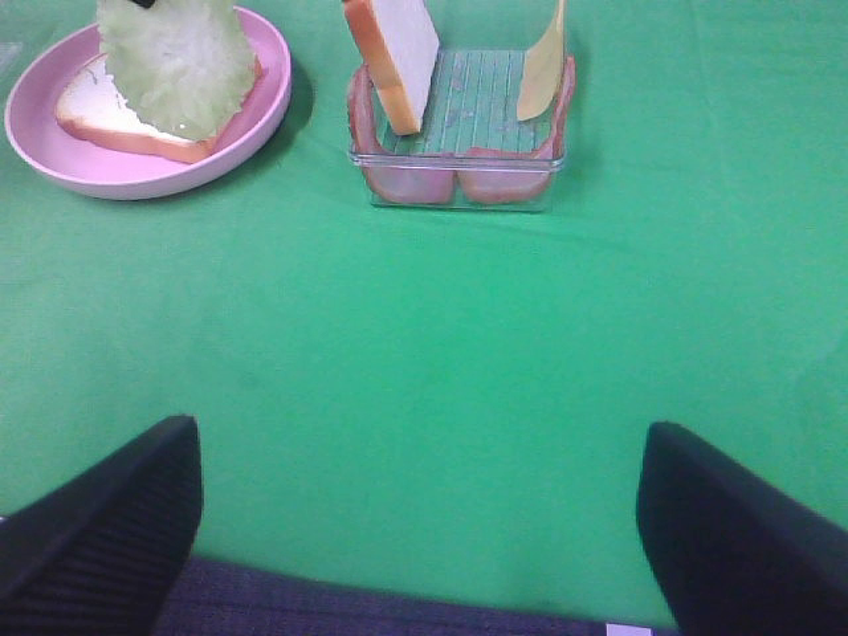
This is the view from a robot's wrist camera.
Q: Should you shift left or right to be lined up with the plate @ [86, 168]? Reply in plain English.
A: Confirmed: left.
